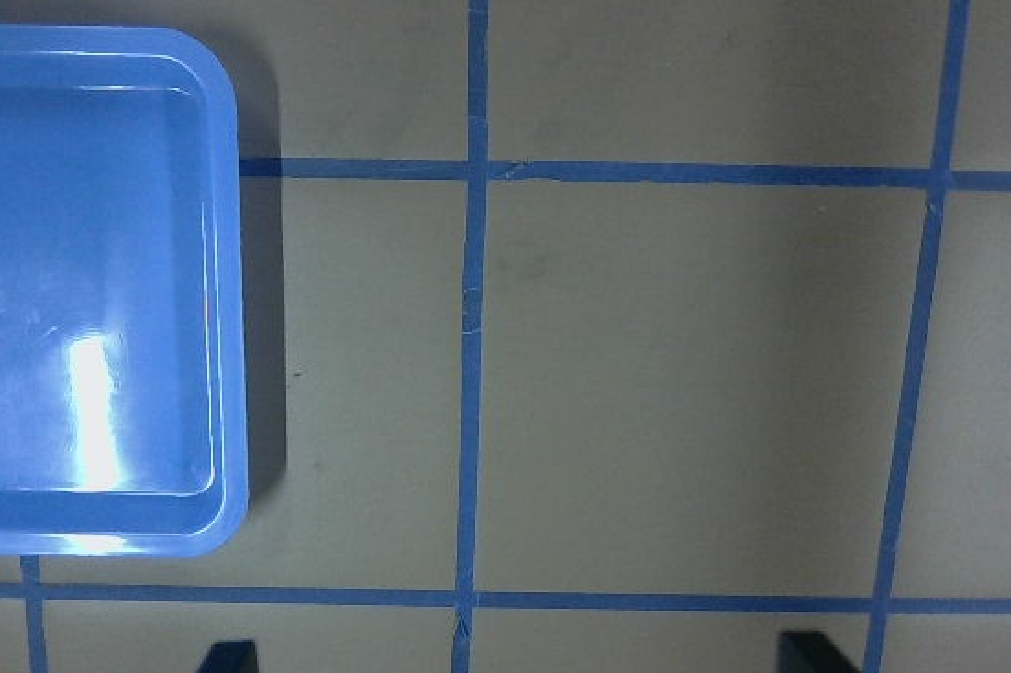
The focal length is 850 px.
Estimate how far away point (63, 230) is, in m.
0.44
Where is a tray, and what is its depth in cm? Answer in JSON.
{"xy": [22, 275], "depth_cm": 44.5}
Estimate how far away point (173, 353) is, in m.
0.45
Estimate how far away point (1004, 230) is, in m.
0.44
